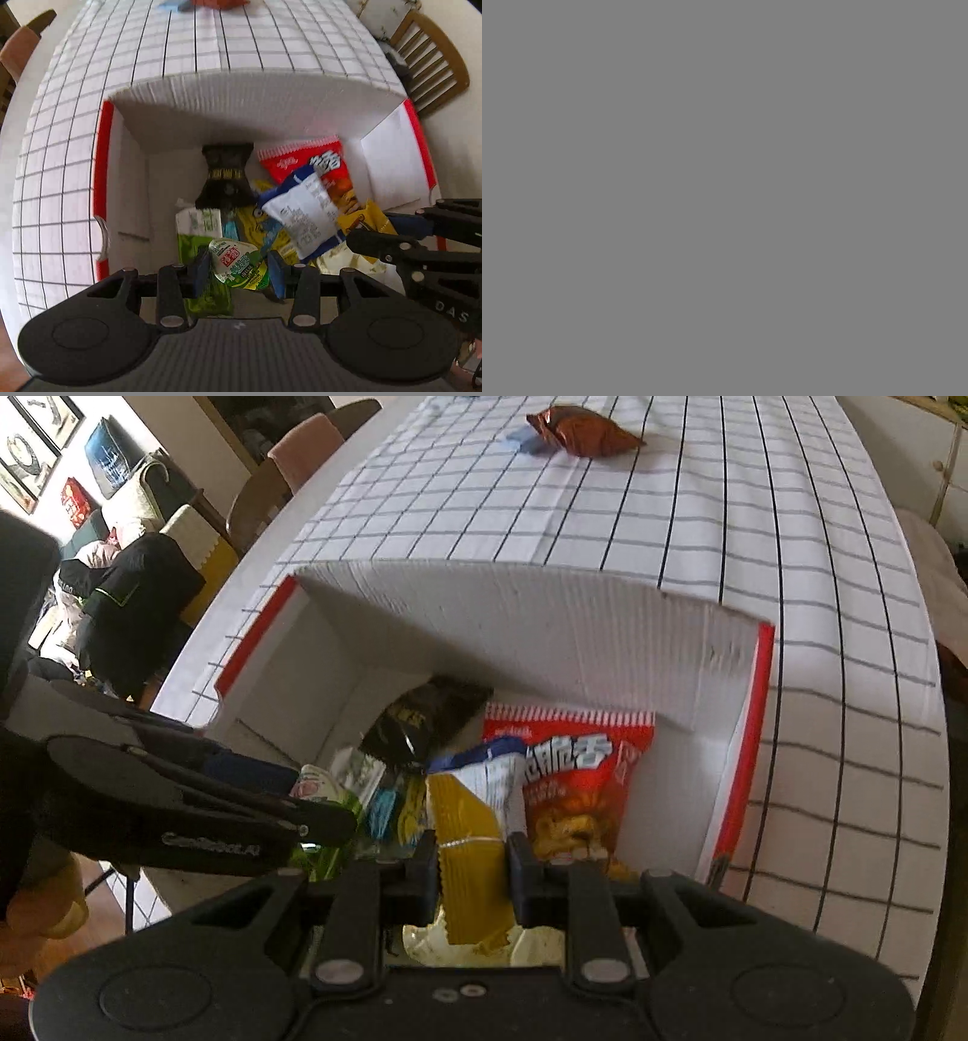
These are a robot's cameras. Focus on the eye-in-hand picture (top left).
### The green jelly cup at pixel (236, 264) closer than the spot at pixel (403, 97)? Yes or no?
Yes.

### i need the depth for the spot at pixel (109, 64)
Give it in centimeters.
Close to 27.1cm.

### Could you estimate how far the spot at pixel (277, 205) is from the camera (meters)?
It's roughly 0.203m from the lens.

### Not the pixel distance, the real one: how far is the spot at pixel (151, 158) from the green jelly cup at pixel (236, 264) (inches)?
6.6in

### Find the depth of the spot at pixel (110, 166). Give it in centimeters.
Estimated at 14.0cm.

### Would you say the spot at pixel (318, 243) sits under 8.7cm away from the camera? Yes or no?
No.

